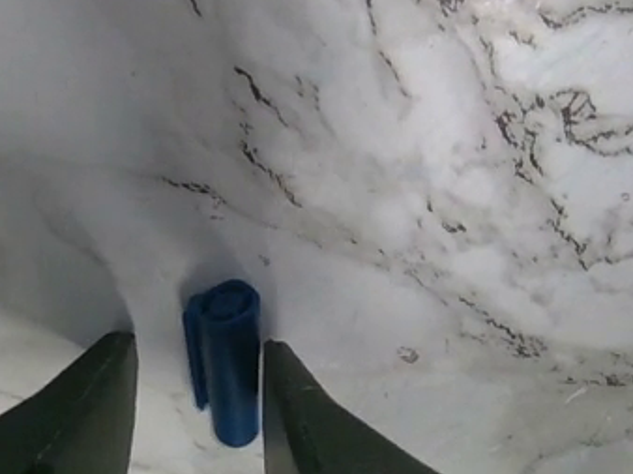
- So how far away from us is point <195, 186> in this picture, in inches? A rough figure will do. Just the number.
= 5
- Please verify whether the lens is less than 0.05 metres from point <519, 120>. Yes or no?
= No.
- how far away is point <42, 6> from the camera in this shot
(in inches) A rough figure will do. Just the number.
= 4
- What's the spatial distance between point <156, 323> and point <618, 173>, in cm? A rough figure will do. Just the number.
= 9
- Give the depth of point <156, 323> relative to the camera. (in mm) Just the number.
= 143
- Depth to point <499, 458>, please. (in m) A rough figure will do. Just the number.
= 0.20
